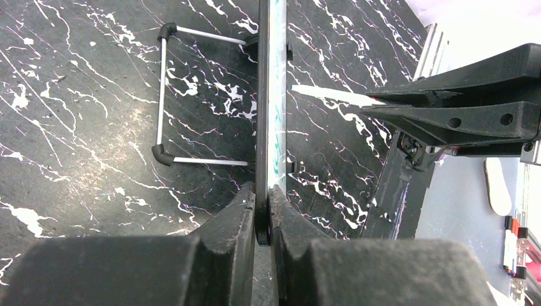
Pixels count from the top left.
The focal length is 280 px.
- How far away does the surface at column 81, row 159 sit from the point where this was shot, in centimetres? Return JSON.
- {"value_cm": 24.5}
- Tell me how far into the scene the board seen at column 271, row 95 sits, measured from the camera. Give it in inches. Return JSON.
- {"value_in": 5.3}
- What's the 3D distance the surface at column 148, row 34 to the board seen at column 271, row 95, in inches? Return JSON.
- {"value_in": 9.1}
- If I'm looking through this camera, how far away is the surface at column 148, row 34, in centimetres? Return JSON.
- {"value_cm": 29.7}
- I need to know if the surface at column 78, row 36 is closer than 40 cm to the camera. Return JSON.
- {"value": true}
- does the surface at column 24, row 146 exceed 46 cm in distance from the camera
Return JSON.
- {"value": false}
